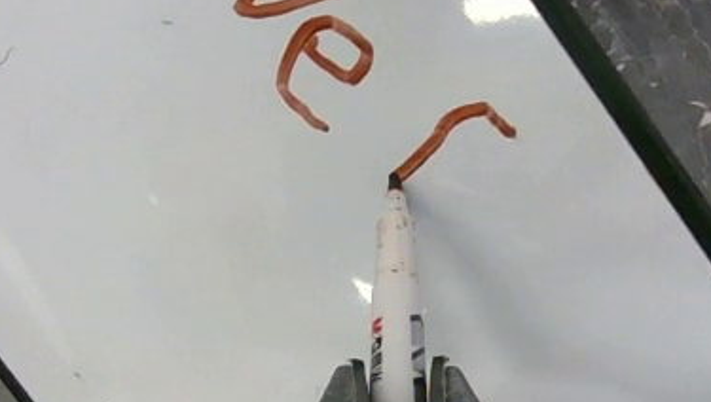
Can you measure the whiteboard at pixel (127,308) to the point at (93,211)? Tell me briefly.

roughly 2.8 cm

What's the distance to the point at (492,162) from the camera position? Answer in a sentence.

It's roughly 17.4 cm from the lens.

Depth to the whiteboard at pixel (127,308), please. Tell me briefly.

About 23.5 cm from the camera.

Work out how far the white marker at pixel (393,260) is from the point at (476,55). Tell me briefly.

About 4.5 cm apart.

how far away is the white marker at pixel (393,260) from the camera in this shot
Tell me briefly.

Depth: 16.2 cm.

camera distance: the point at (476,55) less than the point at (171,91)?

yes

